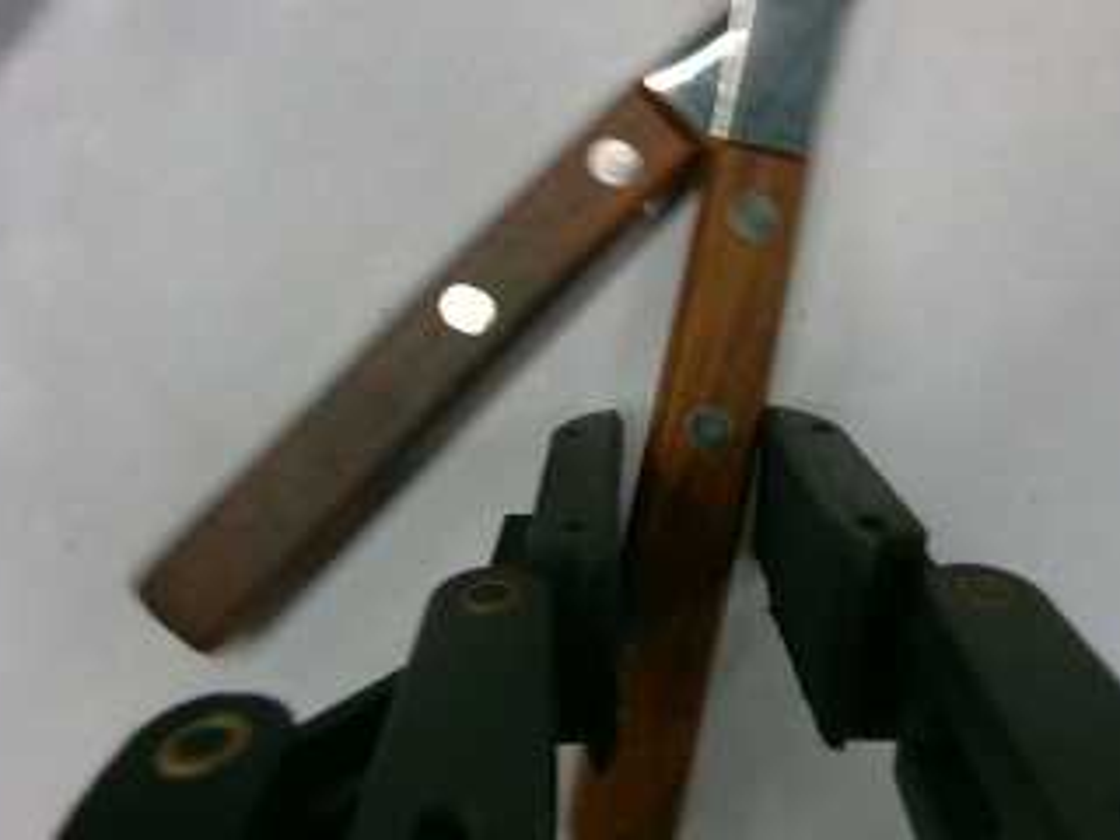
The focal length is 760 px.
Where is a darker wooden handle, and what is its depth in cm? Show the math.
Position in the image: (316, 481)
Edge pixels: (172, 631), (676, 120)
Apparent span = √((676 - 172)² + (631 - 120)²) = 718 px
True span ≈ 10.1 cm
Depth = focal length × true span / apparent span = 760 × 10.1 / 718 = 10.7 cm
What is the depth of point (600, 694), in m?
0.07
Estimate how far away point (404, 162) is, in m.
0.11
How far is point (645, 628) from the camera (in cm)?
9.3
